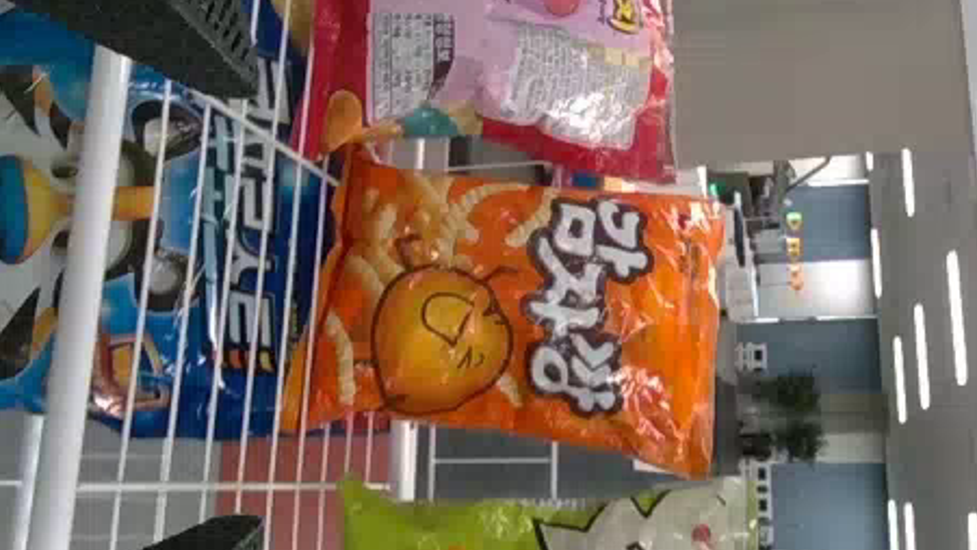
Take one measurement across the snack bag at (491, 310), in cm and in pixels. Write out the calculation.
True span ~ 21.1 cm
Edges: (322, 290), (715, 338)
Span in the image = sqrt((715 - 322)**2 + (338 - 290)**2) = 396 px
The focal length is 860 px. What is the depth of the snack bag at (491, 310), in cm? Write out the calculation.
Depth = focal length * true span / span in the image = 860 * 21.1 / 396 = 45.8 cm
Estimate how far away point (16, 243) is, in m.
0.429
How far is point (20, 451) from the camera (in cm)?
56.4
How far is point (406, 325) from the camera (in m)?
0.429
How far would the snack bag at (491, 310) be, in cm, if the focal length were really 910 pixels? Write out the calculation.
Depth = focal length * true span / span in the image = 910 * 21.1 / 396 = 48.5 cm
